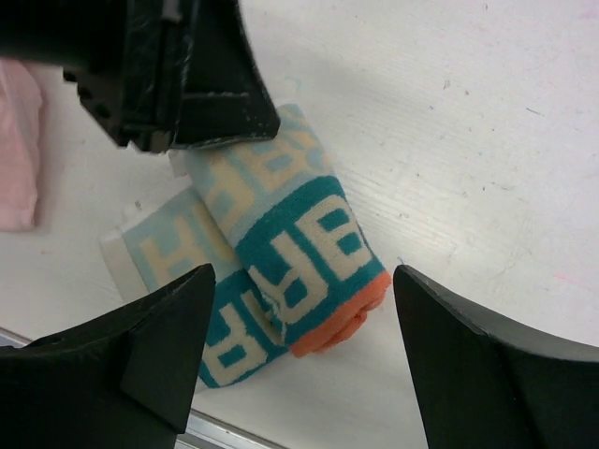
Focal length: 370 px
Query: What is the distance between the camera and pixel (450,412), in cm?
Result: Roughly 9.3 cm from the viewpoint.
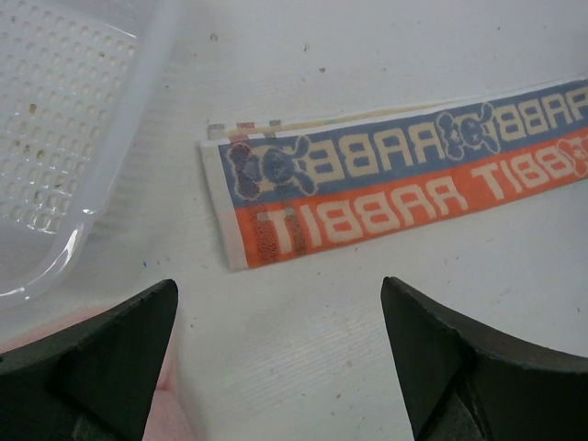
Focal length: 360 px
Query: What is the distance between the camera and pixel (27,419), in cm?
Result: Roughly 6.4 cm from the viewpoint.
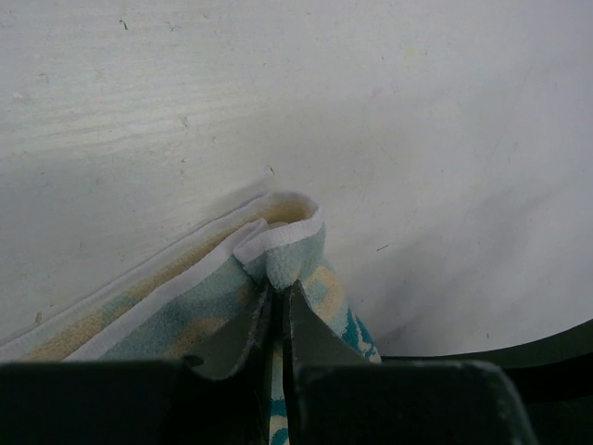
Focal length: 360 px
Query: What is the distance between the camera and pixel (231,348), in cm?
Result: Roughly 8.1 cm from the viewpoint.
